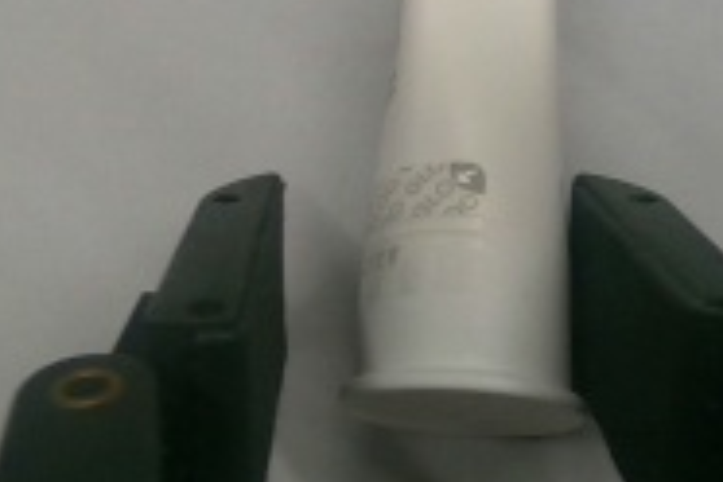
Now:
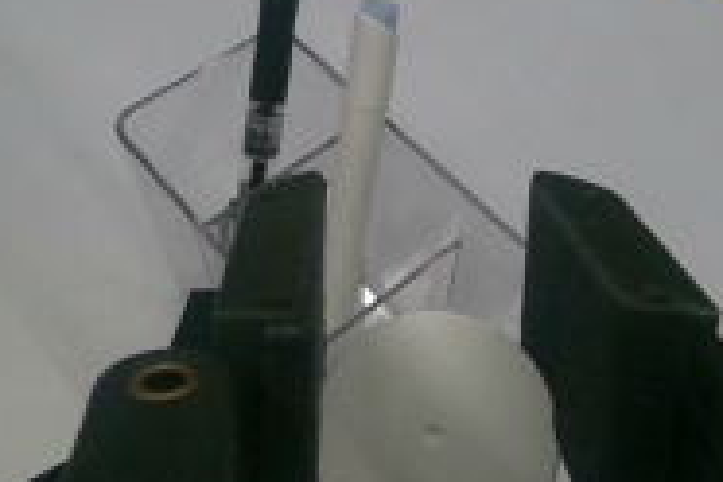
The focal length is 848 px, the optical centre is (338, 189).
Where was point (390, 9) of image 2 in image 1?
out of view
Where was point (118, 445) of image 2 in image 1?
on the gripper
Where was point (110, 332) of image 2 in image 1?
out of view
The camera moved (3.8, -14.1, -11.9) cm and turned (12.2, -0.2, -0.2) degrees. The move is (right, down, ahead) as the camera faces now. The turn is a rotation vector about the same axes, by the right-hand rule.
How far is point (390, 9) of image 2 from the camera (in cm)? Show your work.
Same point in image 1: out of view, so can't triangulate
Depth by eye ~ 22.1 cm
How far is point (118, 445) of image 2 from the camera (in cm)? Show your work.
Same point in image 1: it moves with the camera, so can't triangulate
Depth by eye ~ 6.1 cm
